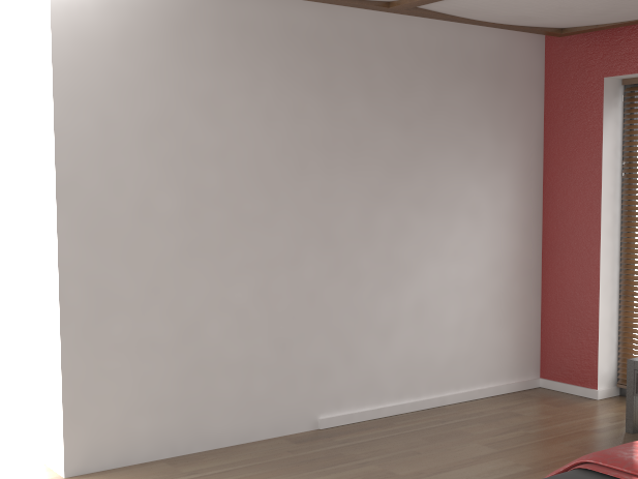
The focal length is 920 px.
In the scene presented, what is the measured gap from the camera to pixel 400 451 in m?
4.84

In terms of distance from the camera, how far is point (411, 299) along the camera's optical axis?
5.67 meters

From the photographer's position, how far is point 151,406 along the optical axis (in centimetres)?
470

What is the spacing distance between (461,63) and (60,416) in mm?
3227

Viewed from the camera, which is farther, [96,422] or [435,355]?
[435,355]

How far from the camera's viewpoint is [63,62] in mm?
4381

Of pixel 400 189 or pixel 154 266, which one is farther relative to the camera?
pixel 400 189

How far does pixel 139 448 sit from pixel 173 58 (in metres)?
1.99

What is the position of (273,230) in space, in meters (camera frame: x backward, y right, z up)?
(-5.08, -0.25, 0.05)

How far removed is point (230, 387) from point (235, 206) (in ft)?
3.21

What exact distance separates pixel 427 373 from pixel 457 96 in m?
1.77

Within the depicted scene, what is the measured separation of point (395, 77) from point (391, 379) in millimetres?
1836

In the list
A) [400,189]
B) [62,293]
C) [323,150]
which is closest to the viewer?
[62,293]

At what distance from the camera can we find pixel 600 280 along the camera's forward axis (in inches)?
234

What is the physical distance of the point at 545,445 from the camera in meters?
4.92

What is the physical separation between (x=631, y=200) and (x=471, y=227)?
108 centimetres

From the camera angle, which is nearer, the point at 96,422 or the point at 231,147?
the point at 96,422

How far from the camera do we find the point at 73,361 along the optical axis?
4.46 metres

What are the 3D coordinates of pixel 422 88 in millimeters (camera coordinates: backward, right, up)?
(-5651, 637, 927)

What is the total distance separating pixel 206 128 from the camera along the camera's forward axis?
4818mm

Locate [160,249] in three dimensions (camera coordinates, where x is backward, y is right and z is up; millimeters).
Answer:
(-4701, -804, -54)

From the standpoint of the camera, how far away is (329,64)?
5.25 metres

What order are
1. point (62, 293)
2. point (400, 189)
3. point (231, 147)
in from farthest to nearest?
point (400, 189)
point (231, 147)
point (62, 293)
